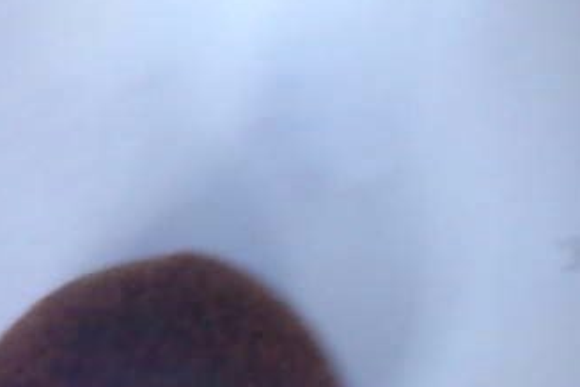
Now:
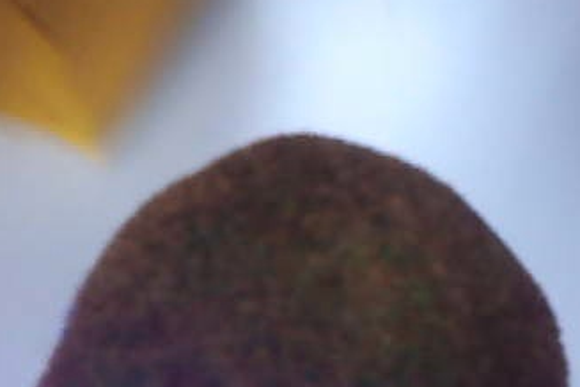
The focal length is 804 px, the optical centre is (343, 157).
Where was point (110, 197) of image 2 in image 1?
out of view
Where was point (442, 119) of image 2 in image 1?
out of view
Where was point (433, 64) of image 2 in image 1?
out of view
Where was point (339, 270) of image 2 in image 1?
moved
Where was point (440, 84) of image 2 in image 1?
out of view
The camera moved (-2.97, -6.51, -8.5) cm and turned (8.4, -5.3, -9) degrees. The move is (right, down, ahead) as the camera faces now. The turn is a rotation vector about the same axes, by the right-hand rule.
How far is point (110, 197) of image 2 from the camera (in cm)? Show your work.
In image 1: out of view, so can't triangulate
Depth by eye ~ 26.8 cm
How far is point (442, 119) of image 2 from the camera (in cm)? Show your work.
In image 1: out of view, so can't triangulate
Depth by eye ~ 25.7 cm
